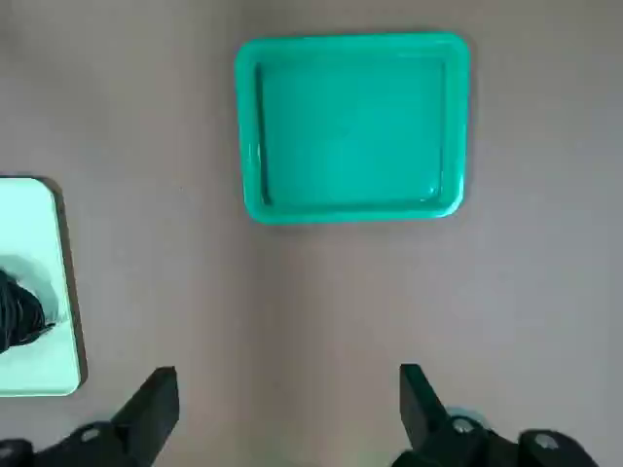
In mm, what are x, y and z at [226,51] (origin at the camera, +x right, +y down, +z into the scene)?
(-127, -271, 552)

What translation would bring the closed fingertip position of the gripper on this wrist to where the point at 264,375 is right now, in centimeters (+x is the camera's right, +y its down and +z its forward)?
(-7.7, 19.3, 50.9)

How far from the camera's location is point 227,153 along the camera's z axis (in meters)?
0.58

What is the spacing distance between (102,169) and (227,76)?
9.64 inches

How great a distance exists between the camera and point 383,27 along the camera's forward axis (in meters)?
0.55

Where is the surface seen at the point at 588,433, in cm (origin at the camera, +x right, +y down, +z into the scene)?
(50.8, 36.6, 69.1)

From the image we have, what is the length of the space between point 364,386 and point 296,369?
126 mm

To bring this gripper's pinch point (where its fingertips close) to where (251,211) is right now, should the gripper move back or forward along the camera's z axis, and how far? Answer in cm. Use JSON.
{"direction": "forward", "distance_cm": 42.3}

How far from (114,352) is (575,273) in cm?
80.1

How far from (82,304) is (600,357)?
2.964 ft

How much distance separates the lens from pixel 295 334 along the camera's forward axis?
25.51 inches

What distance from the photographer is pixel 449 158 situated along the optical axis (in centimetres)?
57.5

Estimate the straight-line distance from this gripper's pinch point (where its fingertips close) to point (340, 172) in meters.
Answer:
0.46

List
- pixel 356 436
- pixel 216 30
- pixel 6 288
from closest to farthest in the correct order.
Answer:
pixel 216 30, pixel 6 288, pixel 356 436

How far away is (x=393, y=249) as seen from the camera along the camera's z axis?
2.021ft

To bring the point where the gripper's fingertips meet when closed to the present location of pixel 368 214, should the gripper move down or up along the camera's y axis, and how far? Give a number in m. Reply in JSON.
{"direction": "up", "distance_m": 0.087}

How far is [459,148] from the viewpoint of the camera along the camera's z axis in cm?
56.6

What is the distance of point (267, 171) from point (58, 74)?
0.34m

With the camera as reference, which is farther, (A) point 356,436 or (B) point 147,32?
(A) point 356,436

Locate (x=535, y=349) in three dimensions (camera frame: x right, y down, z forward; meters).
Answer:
(0.391, 0.201, 0.655)

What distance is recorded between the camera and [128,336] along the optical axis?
2.130 feet

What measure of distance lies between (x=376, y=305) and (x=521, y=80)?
41.3 centimetres

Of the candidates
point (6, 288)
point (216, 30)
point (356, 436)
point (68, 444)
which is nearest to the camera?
point (68, 444)

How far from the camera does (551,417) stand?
2.244 feet

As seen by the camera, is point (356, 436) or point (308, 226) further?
point (356, 436)

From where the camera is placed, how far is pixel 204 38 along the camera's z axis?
1.798ft

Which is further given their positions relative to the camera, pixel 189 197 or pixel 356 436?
pixel 356 436
